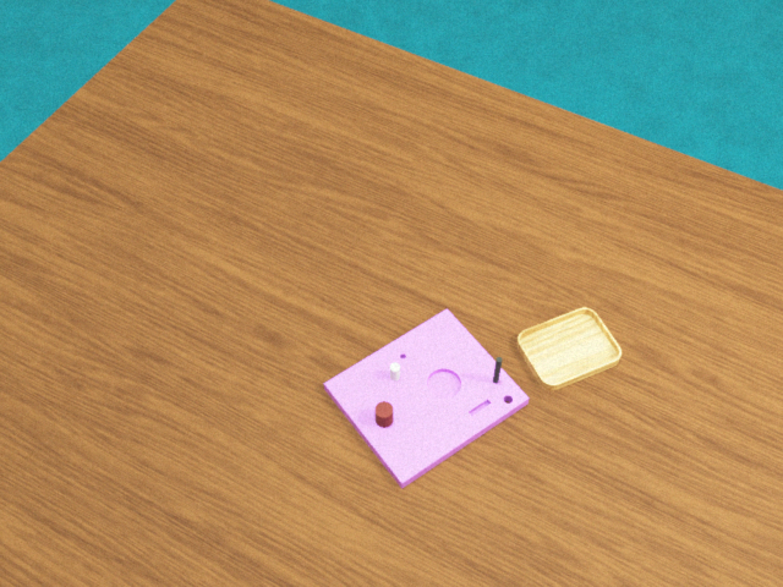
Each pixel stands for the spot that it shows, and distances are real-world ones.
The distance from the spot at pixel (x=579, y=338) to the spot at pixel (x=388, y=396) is 187 mm.
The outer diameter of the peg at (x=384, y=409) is 16 mm.
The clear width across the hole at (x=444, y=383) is 30 mm.
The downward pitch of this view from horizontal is 54°.
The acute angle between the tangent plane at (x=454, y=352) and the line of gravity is 90°.
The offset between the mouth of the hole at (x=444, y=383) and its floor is 5 mm.
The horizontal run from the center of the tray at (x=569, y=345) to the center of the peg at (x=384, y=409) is 183 mm.
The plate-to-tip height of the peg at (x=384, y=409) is 18 mm.
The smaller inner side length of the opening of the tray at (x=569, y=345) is 59 mm.
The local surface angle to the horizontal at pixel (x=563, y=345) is 0°.
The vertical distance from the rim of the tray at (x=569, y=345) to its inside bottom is 8 mm.
